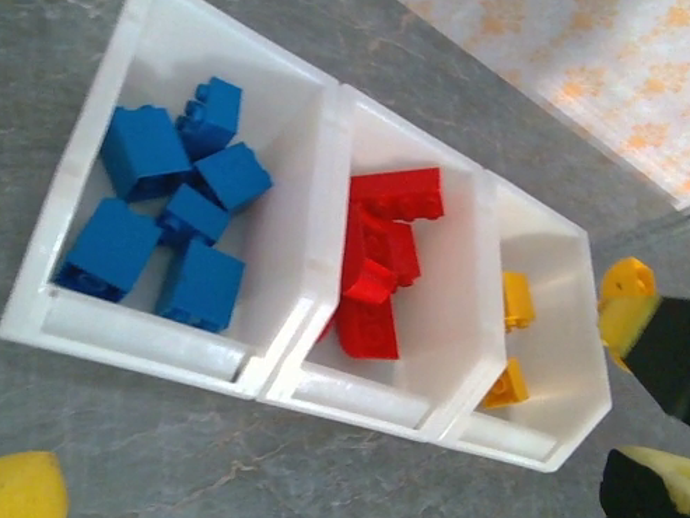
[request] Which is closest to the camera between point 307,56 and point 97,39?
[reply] Point 97,39.
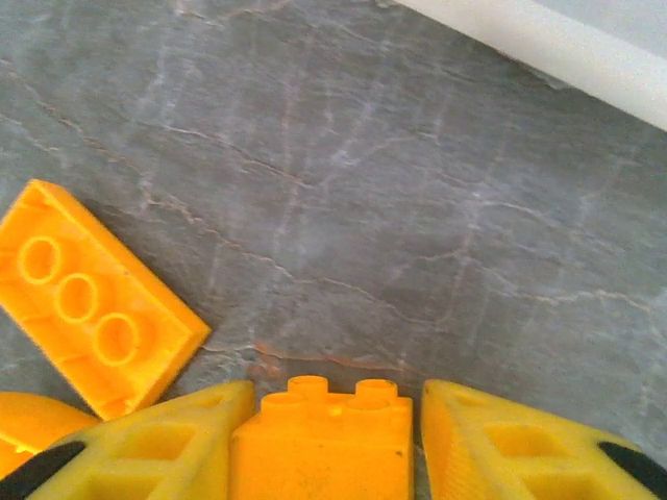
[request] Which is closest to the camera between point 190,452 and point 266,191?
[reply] Point 190,452.
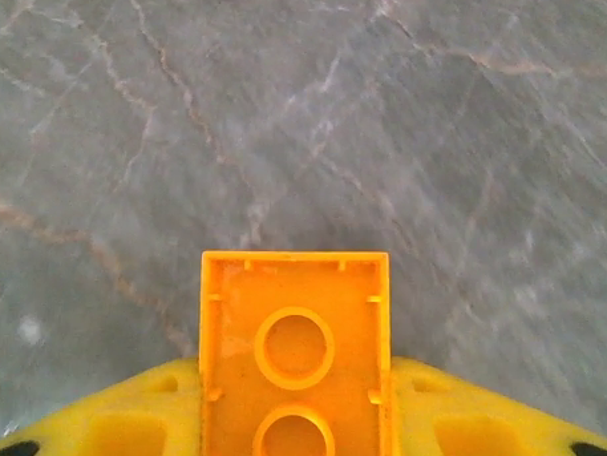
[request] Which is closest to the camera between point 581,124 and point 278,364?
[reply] Point 278,364.
